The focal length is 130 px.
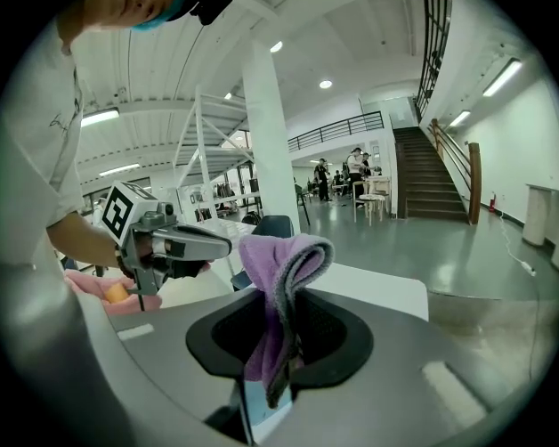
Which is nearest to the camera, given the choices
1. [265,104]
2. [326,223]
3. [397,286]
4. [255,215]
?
[397,286]

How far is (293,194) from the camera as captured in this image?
3.854 ft

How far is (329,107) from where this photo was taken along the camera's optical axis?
4.544 metres

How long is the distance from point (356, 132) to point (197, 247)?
20.946 feet

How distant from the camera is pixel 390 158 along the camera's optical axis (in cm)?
180.9

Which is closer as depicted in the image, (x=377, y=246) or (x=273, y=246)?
(x=273, y=246)

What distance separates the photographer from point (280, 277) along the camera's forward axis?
0.091 m

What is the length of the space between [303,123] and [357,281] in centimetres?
703.2

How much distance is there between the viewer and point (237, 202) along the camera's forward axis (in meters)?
6.114

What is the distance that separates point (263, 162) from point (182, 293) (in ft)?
6.079

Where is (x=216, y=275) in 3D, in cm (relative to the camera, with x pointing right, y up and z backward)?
(-88.0, -73.2, -172.0)

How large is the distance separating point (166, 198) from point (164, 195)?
0.453 ft

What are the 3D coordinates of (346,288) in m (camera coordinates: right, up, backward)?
(0.238, -0.230, -0.422)

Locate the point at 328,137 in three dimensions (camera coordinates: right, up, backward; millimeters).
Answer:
(2165, 3774, -5115)

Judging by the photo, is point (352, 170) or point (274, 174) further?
point (352, 170)

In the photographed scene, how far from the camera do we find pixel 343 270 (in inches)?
20.22

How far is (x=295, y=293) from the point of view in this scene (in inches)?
3.71

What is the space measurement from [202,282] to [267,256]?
2.011m

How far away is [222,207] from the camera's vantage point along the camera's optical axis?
5818mm

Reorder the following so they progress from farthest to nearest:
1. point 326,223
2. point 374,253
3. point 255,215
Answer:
point 326,223 > point 255,215 > point 374,253

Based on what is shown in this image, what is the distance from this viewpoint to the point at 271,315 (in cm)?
9.1

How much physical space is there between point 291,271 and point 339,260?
133.9 cm
